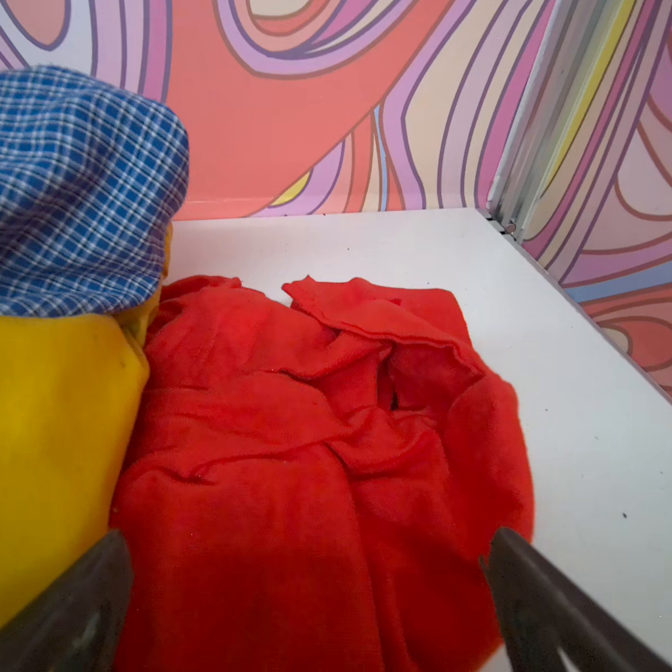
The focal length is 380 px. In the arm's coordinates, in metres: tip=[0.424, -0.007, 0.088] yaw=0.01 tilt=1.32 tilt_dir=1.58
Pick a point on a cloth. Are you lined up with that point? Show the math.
Cloth: pixel (322, 484)
Spot straight below the gripper: (299, 593)
Offset right in the picture ≈ 0.008 m
Offset up in the picture ≈ 0.030 m
Picture right, in the arm's axes = (cos(yaw), sin(yaw)) = (cos(0.01), sin(0.01)) = (1.000, 0.010)
Picture up, in the arm's axes = (-sin(yaw), cos(yaw)) = (-0.010, 1.000)
Move = offset right × picture right + offset up × picture up = 0.008 × (1.000, 0.010) + 0.030 × (-0.010, 1.000) = (0.008, 0.030) m
Goal = tip + move = (0.424, -0.007) + (0.008, 0.030) = (0.432, 0.023) m
Length of the move = √(0.008² + 0.030²) = 0.031 m
Lined up (within 0.02 m)? 0.031 ≥ 0.02, so no
